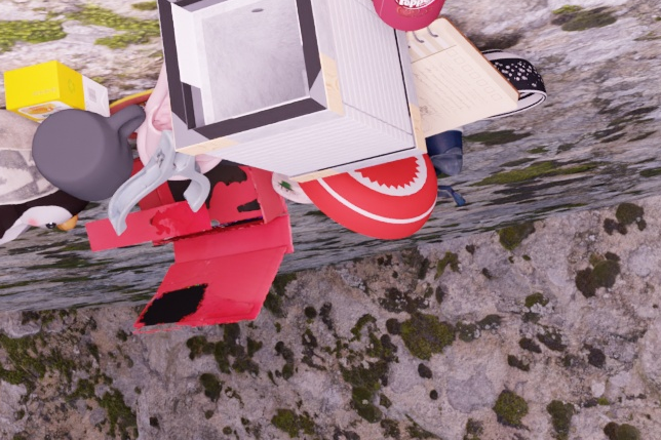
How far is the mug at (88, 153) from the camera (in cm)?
98.1
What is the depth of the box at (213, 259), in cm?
128.7
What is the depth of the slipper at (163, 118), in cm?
101.5
